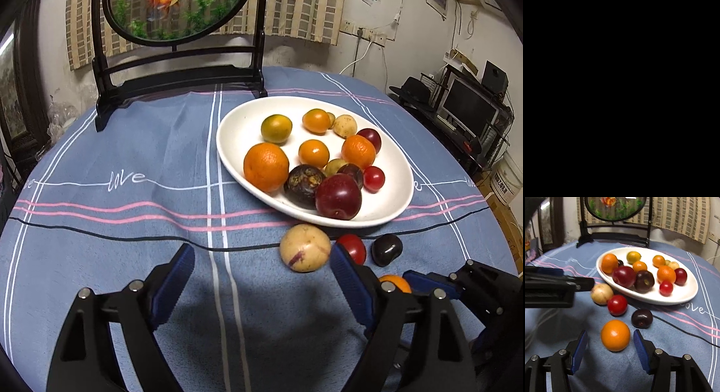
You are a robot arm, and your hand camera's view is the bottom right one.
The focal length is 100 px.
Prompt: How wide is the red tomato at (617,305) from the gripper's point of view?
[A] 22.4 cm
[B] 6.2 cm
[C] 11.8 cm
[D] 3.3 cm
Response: [D] 3.3 cm

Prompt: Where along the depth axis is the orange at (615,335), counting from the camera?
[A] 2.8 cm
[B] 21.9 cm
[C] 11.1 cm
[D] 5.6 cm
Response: [C] 11.1 cm

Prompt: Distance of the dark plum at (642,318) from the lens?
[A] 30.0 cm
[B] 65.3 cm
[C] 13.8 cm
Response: [C] 13.8 cm

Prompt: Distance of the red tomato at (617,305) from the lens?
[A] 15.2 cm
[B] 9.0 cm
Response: [A] 15.2 cm

